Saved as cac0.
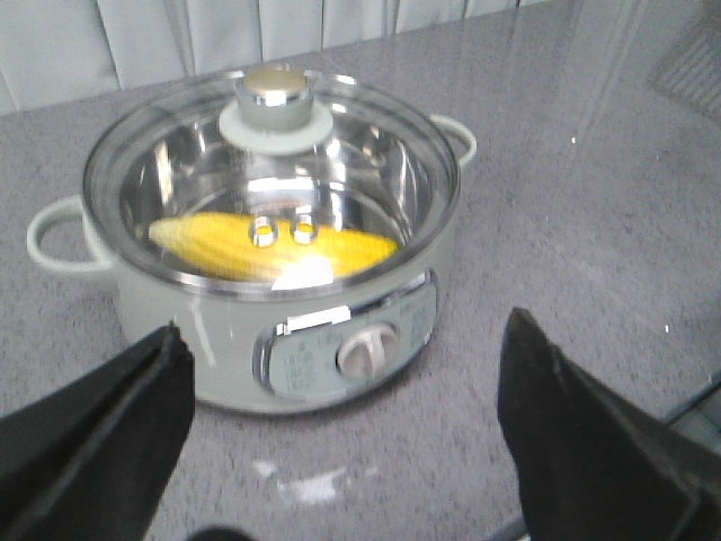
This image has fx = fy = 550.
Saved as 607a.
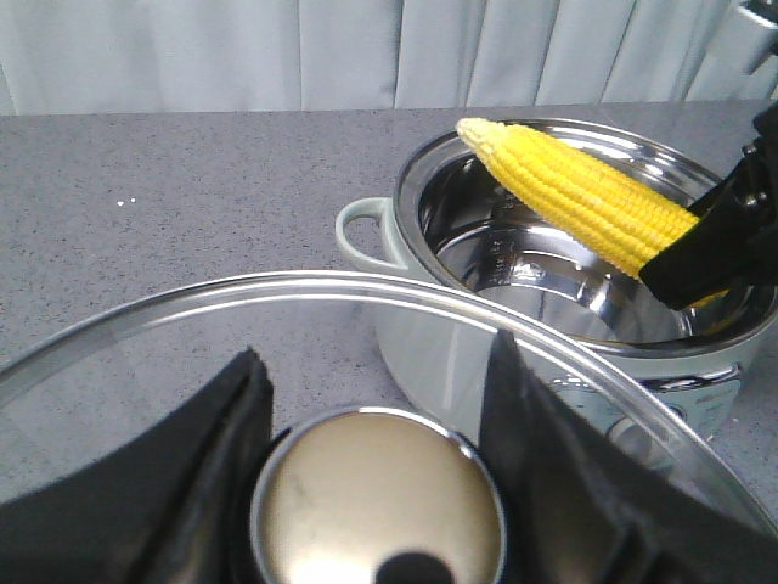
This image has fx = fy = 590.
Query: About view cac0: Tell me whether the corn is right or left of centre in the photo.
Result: Left
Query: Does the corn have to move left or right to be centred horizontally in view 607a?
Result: Left
